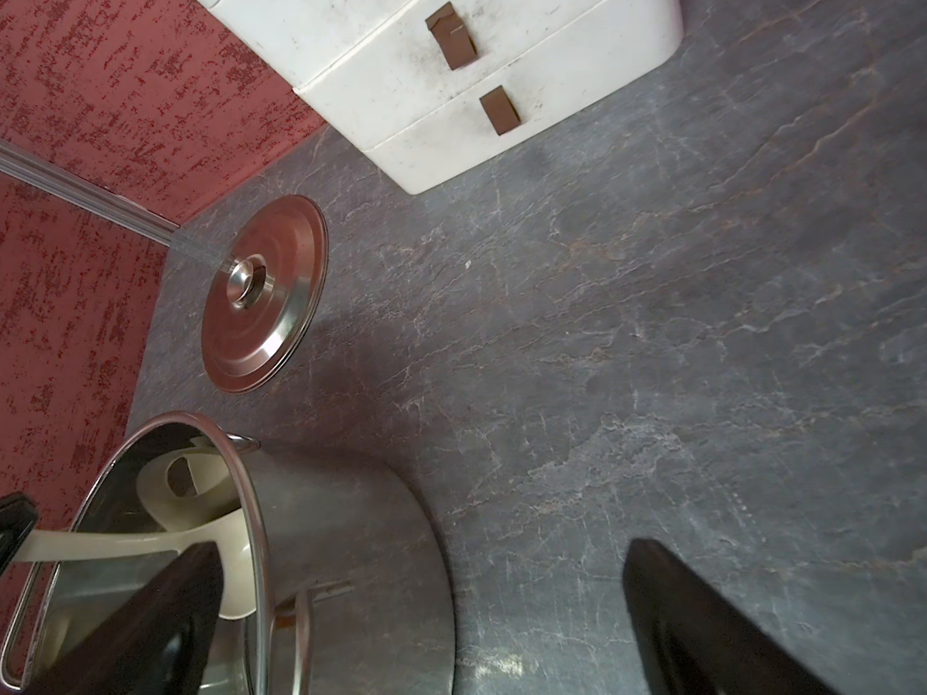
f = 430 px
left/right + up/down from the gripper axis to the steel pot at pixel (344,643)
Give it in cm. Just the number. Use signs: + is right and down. -3.7, 14.4
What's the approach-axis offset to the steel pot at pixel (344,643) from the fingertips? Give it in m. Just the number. 0.064
